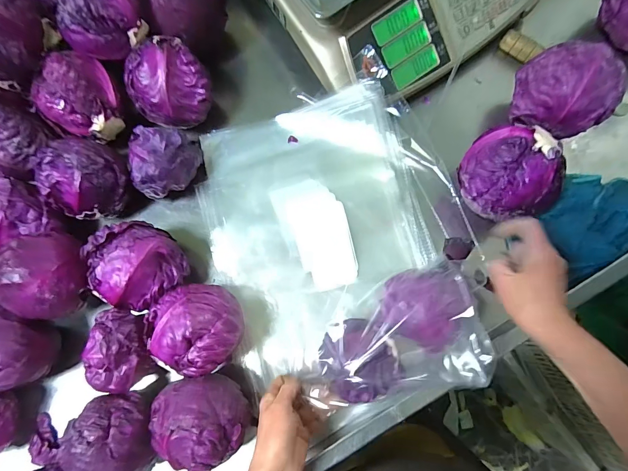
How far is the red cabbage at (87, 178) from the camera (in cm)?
43.2
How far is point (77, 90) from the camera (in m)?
0.409
